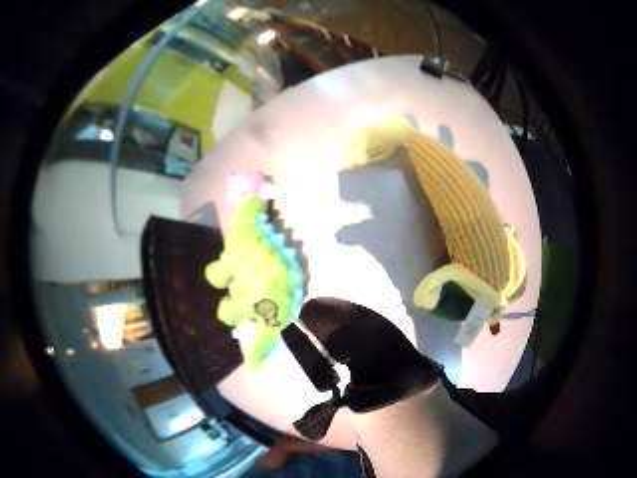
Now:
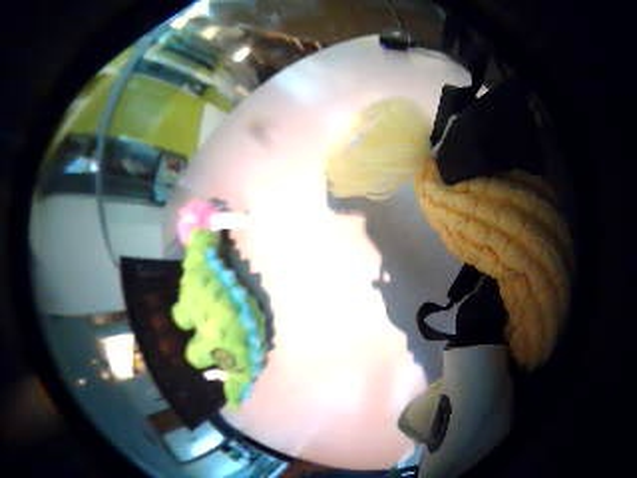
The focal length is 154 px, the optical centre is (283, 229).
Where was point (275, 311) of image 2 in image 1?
[311, 273]
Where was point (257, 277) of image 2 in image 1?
[300, 244]
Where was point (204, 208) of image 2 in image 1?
[257, 178]
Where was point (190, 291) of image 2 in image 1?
[237, 249]
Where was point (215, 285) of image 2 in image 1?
[267, 244]
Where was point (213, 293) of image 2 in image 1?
[267, 250]
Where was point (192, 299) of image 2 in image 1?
[239, 256]
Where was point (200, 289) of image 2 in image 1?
[252, 246]
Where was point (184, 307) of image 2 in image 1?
[224, 265]
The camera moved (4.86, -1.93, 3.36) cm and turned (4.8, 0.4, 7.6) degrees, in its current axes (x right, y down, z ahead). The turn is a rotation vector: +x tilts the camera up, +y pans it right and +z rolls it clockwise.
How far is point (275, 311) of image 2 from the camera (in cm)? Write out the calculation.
In image 1: (311, 273)
Lens distortion: too large to triangulate
Depth ≈ 13.8 cm
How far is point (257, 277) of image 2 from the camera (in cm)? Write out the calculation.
In image 1: (300, 244)
Lens distortion: small
Without the rotation = (300, 244) rotated by (-4.8, -0.4, -7.6) degrees = (302, 255)
Disparity in x = 302 − 257 = 45 px
Pixels from centre = 302 − 283 = 19 px
Depth = (focal length × move right − pixels from centre × move ahead) / disparity = (154 × 4.86 − 19 × 3.36) / 45 = (748.44 − 63.84) / 45 = 684.6 / 45 = 15.2 cm
